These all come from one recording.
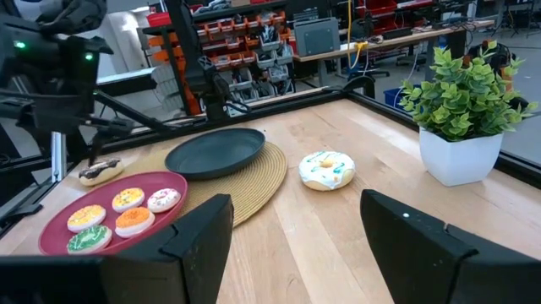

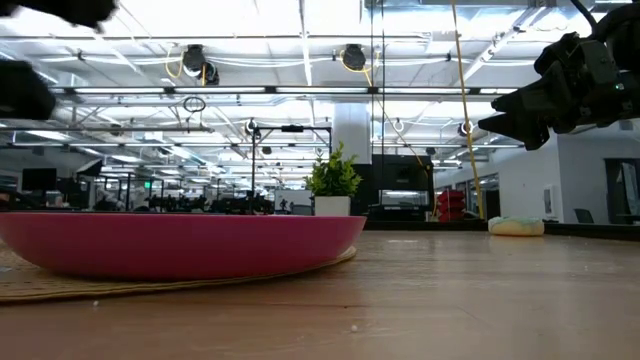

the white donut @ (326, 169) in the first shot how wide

~3.2 in

